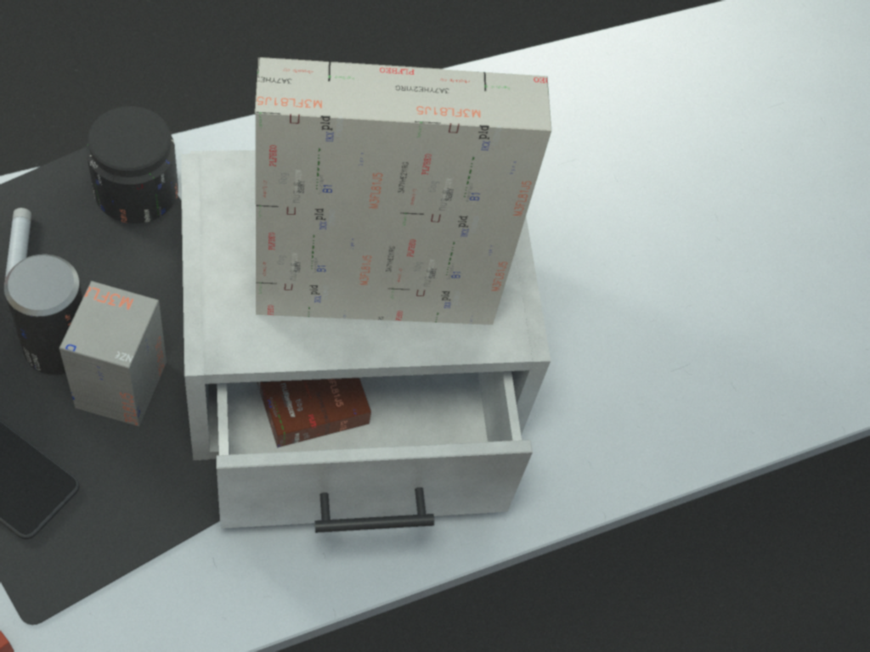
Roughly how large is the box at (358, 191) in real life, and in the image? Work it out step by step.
Physical size: about 20.8 cm
Opposite edges: (255, 185), (529, 203)
Size in pixels = sqrt((529 - 255)^2 + (203 - 185)^2) = 275 px
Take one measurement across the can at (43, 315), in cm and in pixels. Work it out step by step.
Physical size: about 6.1 cm
Opposite edges: (15, 325), (79, 305)
Size in pixels = sqrt((79 - 15)^2 + (325 - 305)^2) = 67 px
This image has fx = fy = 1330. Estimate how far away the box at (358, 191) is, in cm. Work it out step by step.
Distance = focal length * physical size / size in pixels = 1330 * 20.8 / 275 = 100.6 cm
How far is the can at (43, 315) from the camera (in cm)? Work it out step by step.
Distance = focal length * physical size / size in pixels = 1330 * 6.1 / 67 = 121.1 cm
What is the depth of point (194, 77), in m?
2.421
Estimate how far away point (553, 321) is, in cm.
139.3
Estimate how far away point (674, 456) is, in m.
1.329
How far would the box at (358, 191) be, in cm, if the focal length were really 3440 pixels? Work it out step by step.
Distance = focal length * physical size / size in pixels = 3440 * 20.8 / 275 = 260.2 cm
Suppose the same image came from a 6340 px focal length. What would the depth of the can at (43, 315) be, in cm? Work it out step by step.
Distance = focal length * physical size / size in pixels = 6340 * 6.1 / 67 = 577.2 cm
